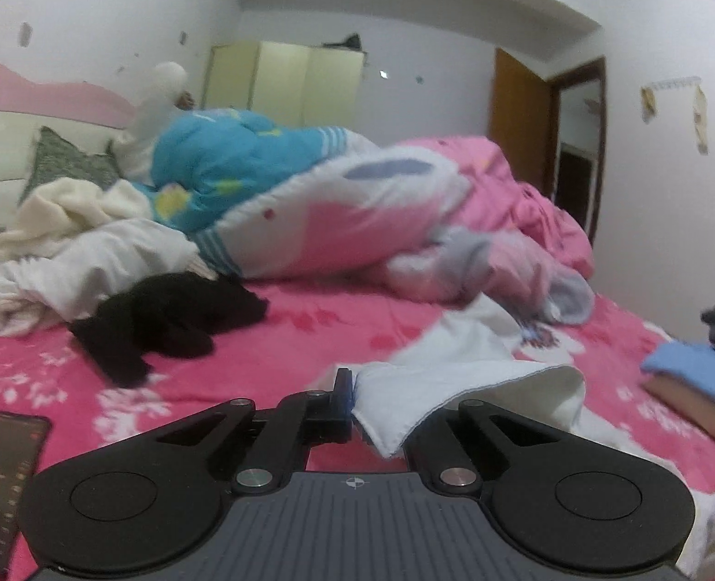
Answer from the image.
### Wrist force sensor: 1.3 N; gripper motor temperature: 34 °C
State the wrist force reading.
1.3 N

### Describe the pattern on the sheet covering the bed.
It has a white floral pattern on a pink background.

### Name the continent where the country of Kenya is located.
Africa

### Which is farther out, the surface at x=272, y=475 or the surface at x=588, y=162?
The surface at x=588, y=162, by depth.

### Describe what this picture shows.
A robot gripper holds a piece of white cloth over a bed, with piles of blankets and clothes behind it and an open door in the background.

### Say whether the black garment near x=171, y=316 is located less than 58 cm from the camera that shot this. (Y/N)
Y.

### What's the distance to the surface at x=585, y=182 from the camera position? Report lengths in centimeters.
Estimated at 217 cm.

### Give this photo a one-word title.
Laundry

